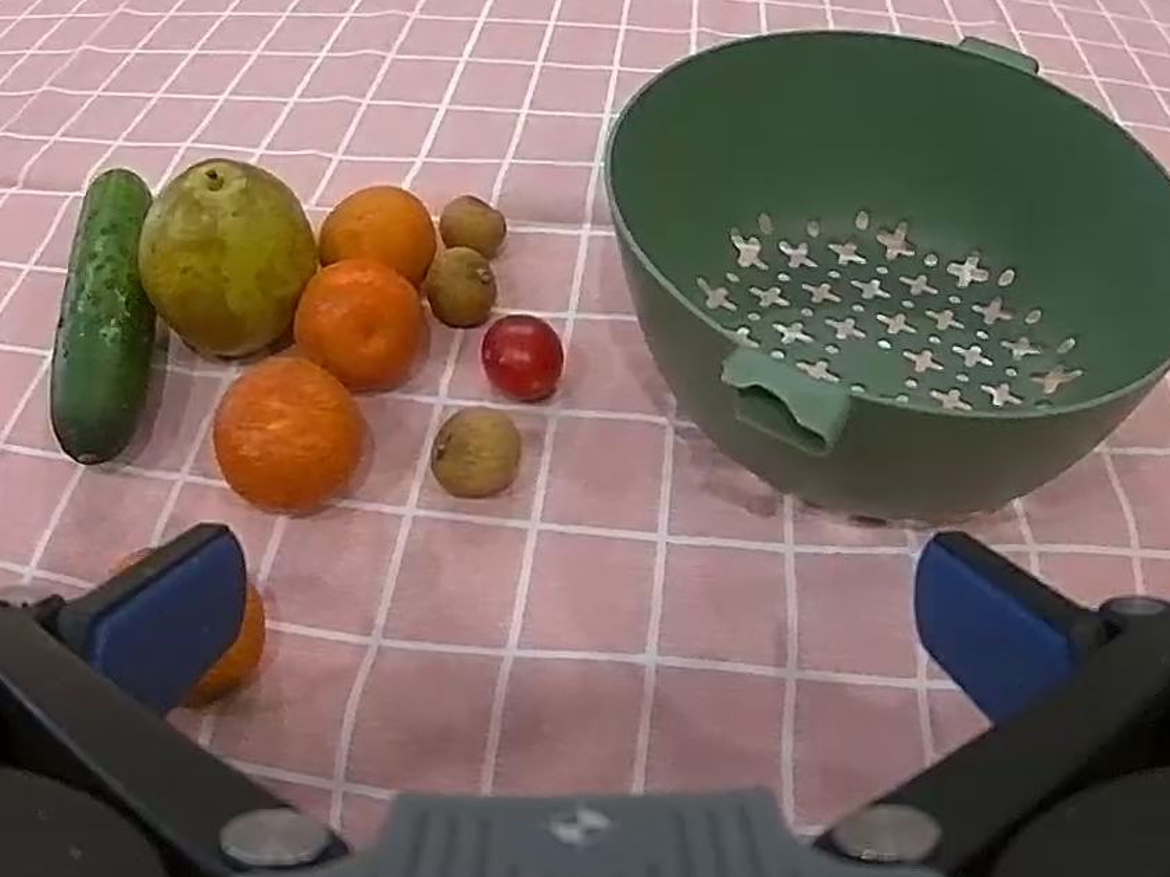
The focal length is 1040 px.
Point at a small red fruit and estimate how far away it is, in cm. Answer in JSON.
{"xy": [521, 355], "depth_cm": 34.0}
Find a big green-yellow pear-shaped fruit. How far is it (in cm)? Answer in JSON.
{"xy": [229, 258], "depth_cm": 32.6}
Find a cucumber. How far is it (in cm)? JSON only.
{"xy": [104, 314], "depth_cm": 33.2}
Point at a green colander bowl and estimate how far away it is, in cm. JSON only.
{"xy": [879, 466], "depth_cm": 25.8}
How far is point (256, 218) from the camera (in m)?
0.33
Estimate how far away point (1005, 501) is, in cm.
28.2
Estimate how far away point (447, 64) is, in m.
0.53
